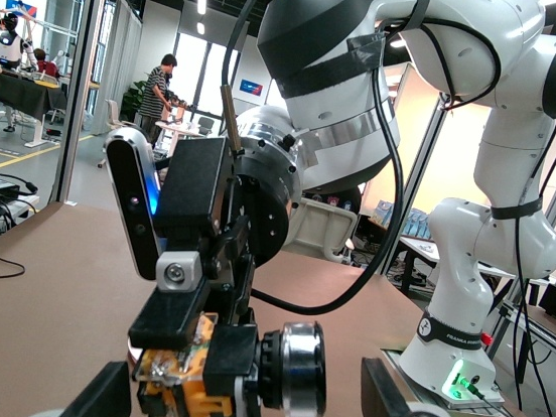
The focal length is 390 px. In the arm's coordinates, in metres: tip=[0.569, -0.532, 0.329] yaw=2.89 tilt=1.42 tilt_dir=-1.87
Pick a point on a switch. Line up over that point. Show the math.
Switch: pixel (189, 388)
Spot straight below the gripper: (247, 366)
Gap right in the picture ~ -0.021 m
Gap up in the picture ~ -0.007 m
Picture right, in the arm's axes = (cos(yaw), sin(yaw)) = (cos(2.89), sin(2.89)) = (-0.969, 0.249)
Picture up, in the arm's axes = (-sin(yaw), cos(yaw)) = (-0.249, -0.969)
Move = gap right * picture right + gap up * picture up = -0.021 * (-0.969, 0.249) + (-0.007) * (-0.249, -0.969) = (0.022, 0.002) m
New position = tip + move = (0.569, -0.532) + (0.022, 0.002) = (0.591, -0.530) m
Distance to move = sqrt(0.022**2 + 0.002**2) = 0.022 m
Lined up to begin with (within 0.02 m)? 0.022 >= 0.02, so no
